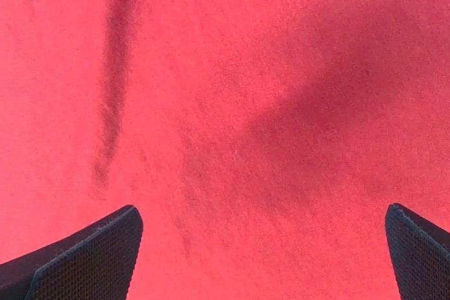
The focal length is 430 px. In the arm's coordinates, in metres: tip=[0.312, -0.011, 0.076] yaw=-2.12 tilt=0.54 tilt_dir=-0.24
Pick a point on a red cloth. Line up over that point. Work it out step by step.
Red cloth: at (253, 78)
Spot straight below the gripper: (291, 156)
Gap right in the image ≈ -0.018 m
Gap up in the image ≈ 0.038 m
Image right, in the arm's axes = (cos(yaw), sin(yaw)) = (cos(-2.12), sin(-2.12)) = (-0.522, -0.853)
Image up, in the arm's axes = (-sin(yaw), cos(yaw)) = (0.853, -0.522)
Move = gap right · image right + gap up · image up = -0.018 · (-0.522, -0.853) + 0.038 · (0.853, -0.522) = (0.042, -0.004) m
Goal = tip + move = (0.312, -0.011) + (0.042, -0.004) = (0.354, -0.015) m
Length of the move = √(0.042² + (-0.004)²) = 0.042 m
Already lined up (within 0.02 m)? 0.042 ≥ 0.02, so no
